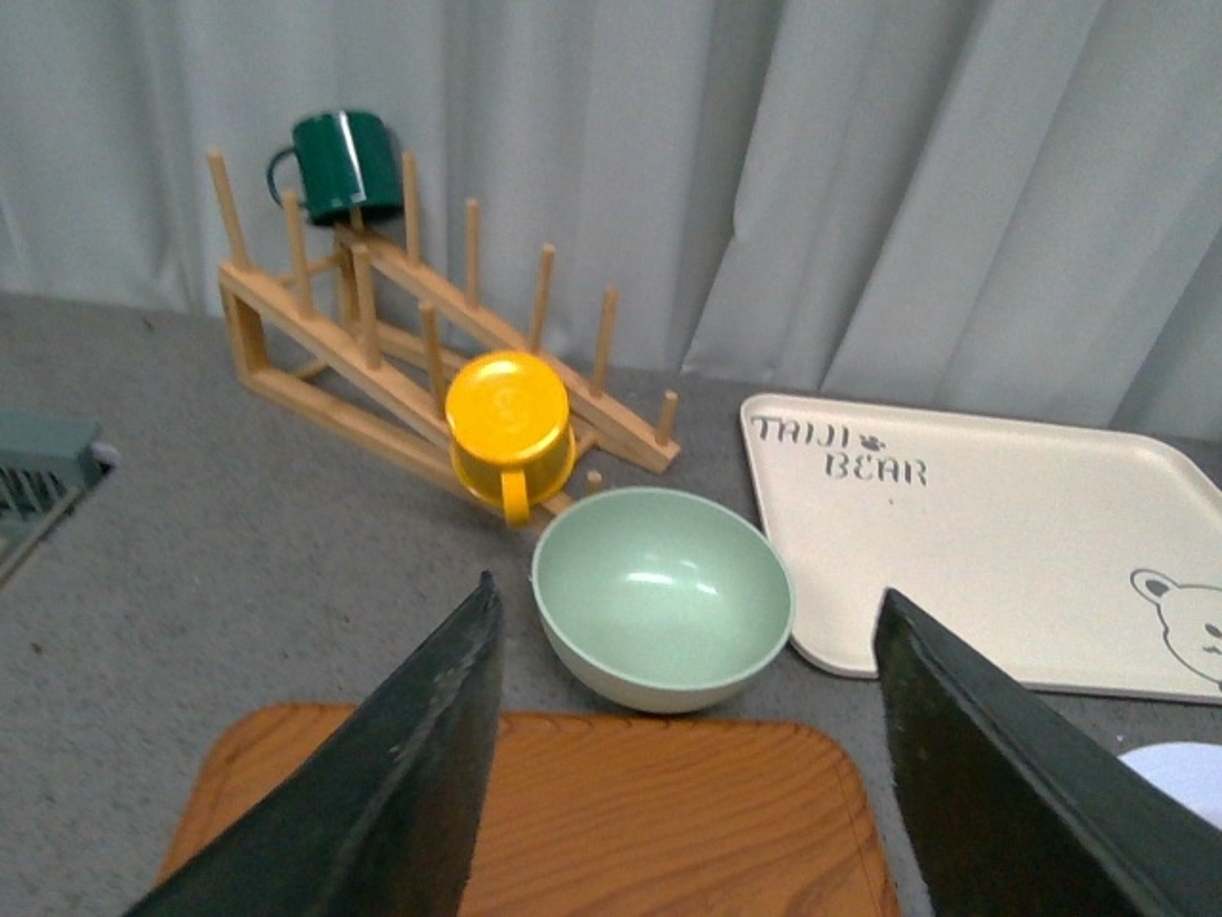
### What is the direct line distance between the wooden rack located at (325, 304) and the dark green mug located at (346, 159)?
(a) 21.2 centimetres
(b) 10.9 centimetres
b

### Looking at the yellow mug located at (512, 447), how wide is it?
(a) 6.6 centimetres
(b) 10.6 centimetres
a

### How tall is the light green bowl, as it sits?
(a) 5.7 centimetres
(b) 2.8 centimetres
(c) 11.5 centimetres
a

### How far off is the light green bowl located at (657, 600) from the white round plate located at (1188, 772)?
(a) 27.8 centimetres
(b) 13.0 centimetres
a

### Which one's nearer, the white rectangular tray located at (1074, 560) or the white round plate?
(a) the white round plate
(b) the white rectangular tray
a

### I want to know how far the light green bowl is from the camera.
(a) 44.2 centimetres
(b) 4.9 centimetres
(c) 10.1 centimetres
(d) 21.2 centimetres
a

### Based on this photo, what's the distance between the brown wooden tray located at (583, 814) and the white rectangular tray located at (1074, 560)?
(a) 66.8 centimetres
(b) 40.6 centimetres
b

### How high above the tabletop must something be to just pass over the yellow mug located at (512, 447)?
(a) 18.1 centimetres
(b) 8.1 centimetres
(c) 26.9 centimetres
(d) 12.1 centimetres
d

